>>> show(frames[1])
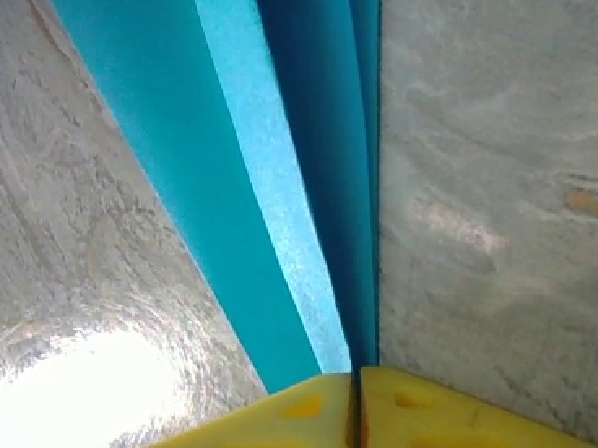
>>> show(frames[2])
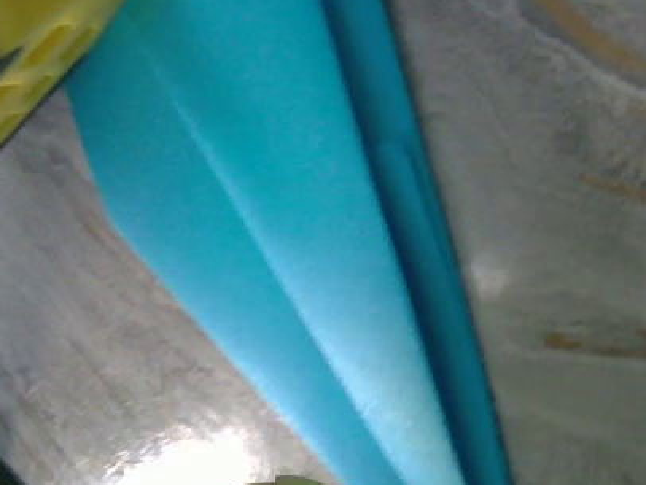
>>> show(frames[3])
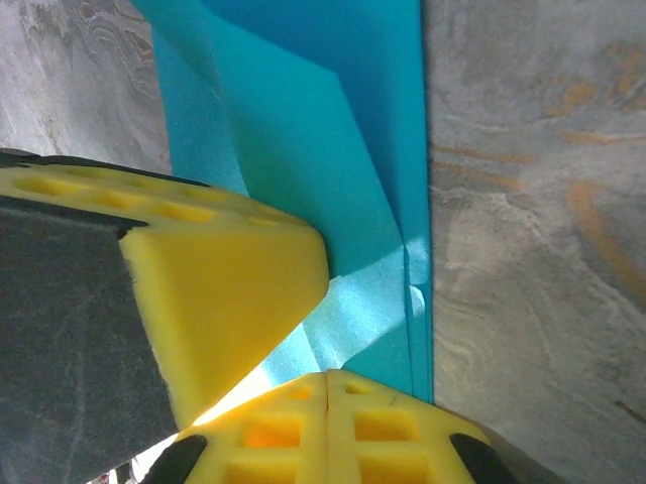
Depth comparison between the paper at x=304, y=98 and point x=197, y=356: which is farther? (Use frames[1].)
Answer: It's point x=197, y=356.
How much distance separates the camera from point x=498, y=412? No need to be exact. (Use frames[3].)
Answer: The camera is 7 cm from point x=498, y=412.
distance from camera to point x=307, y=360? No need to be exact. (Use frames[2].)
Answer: The depth is 12 cm.
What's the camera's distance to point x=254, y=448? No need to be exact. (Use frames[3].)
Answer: Somewhere near 6 cm.
